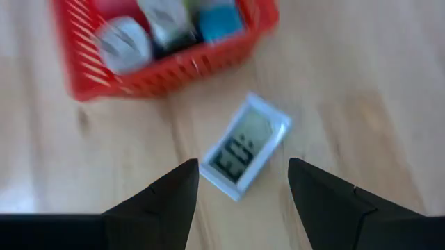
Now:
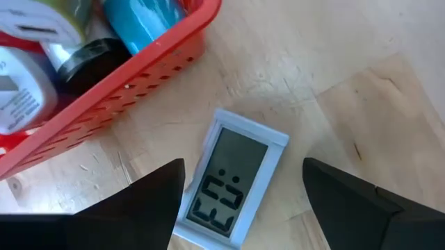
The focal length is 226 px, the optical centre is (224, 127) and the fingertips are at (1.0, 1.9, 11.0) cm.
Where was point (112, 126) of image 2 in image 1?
[168, 94]
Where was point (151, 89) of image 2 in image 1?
[208, 73]
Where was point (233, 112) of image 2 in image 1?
[260, 100]
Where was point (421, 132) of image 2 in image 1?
[386, 148]
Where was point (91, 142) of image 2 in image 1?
[150, 101]
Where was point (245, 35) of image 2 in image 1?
[277, 55]
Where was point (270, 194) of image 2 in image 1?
[270, 164]
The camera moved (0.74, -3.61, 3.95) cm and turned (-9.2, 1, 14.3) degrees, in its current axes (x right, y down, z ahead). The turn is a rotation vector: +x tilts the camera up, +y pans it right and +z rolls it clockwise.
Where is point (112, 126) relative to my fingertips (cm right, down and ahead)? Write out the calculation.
In image 1: (168, 94)
Lens distortion: small
Corrected for the turn = (168, 94) rotated by (9.2, -1, -14.3) degrees = (151, 72)
Disparity in y = 72 - 126 = -54 px
Pixels from centre = 72 - 127 = -55 px
Depth = (focal length * move down - pixels from centre * move ahead) / disparity = (226 * (-3.61) - (-55) * 3.95) / (-54) = (-815.86 - (-217.25)) / (-54) = -598.61 / (-54) = 11.1 cm
Right of the camera = (x - centre x) * depth / focal length = (112 - 224) * 11.1 / 226 = -5.5 cm
Down from the camera = (y - centre y) * depth / focal length = (126 - 127) * 11.1 / 226 = 0.0 cm
Offset = (right, down, depth) - fingertips = (-5.5, 0.0, 11.1) - (1.0, 1.9, 11.0) = (-6.5, -1.9, 0.1) cm
Between the fingers? no
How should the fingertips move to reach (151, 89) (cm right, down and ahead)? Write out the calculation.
In image 1: (208, 73)
Lens distortion: small
Corrected for the turn = (208, 73) rotated by (9.2, -1, -14.3) degrees = (185, 40)
Disparity in y = 40 - 89 = -49 px
Pixels from centre = 40 - 127 = -87 px
Depth = (focal length * move down - pixels from centre * move ahead) / disparity = (226 * (-3.61) - (-87) * 3.95) / (-49) = (-815.86 - (-343.65)) / (-49) = -472.21 / (-49) = 9.6 cm
Right of the camera = (x - centre x) * depth / focal length = (151 - 224) * 9.6 / 226 = -3.1 cm
Down from the camera = (y - centre y) * depth / focal length = (89 - 127) * 9.6 / 226 = -1.6 cm
Offset = (right, down, depth) - fingertips = (-3.1, -1.6, 9.6) - (1.0, 1.9, 11.0) = (-4.1, -3.5, -1.4) cm
Between the fingers? no
